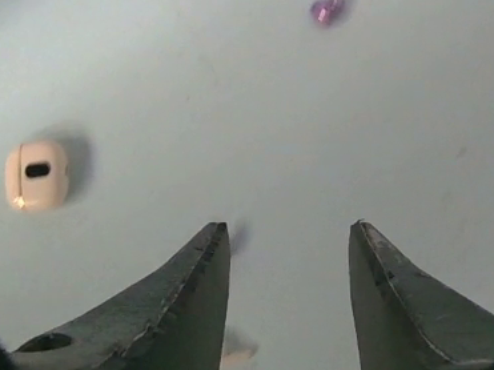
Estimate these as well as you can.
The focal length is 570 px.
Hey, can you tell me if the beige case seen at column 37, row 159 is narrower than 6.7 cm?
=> yes
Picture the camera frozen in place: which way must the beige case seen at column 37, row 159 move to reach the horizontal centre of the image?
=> right
